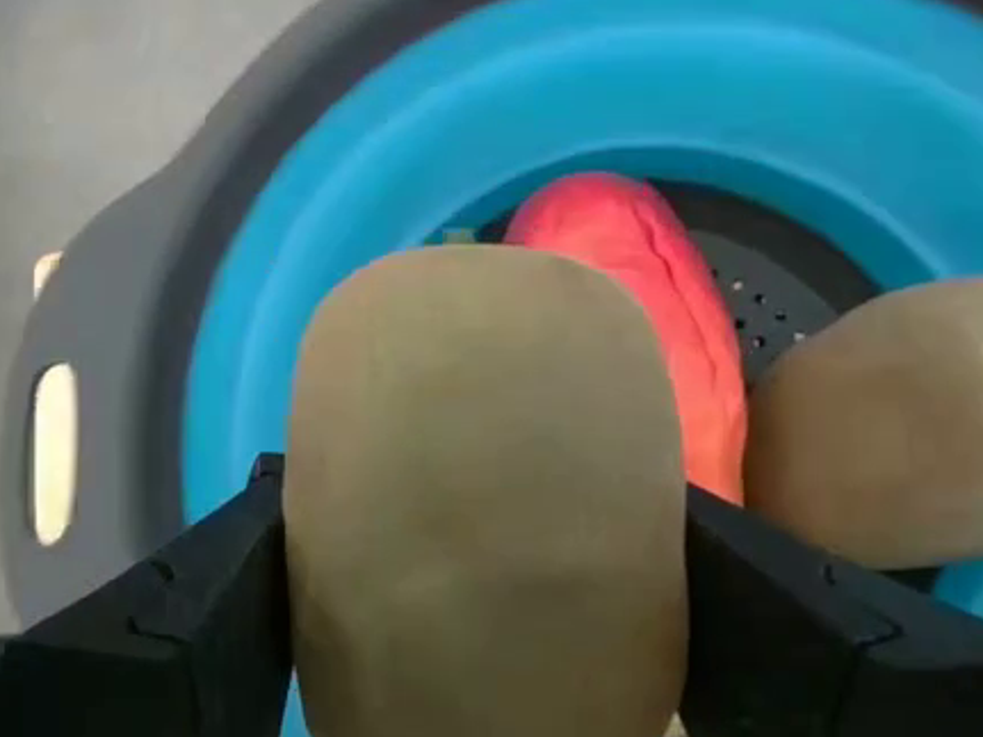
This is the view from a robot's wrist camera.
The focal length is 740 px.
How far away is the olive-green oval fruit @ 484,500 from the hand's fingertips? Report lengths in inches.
1.2 in.

